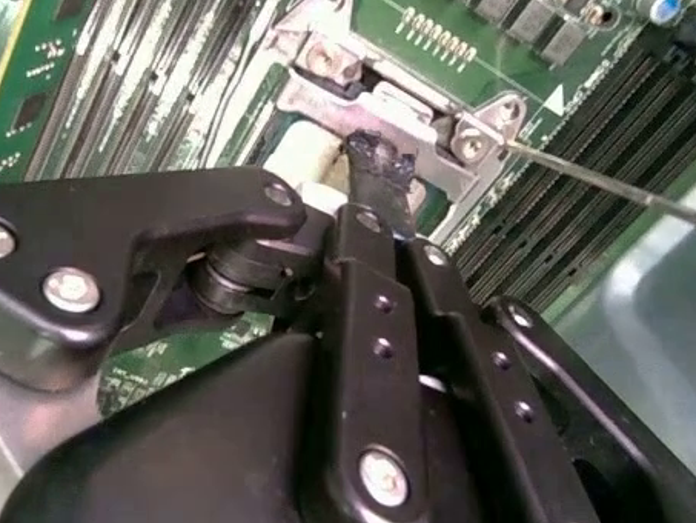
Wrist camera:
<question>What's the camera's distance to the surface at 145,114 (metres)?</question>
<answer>Roughly 0.156 m.</answer>
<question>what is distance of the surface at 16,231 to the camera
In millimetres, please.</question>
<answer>The surface at 16,231 sits about 71 mm away.</answer>
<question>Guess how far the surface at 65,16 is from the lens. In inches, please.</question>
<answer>I'd say 5.0 in.</answer>
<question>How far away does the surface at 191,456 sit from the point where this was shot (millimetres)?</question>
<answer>That's 63 mm.</answer>
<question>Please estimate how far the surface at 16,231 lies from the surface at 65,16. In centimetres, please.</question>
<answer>About 7.8 cm.</answer>
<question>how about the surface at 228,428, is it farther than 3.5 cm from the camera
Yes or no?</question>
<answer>yes</answer>
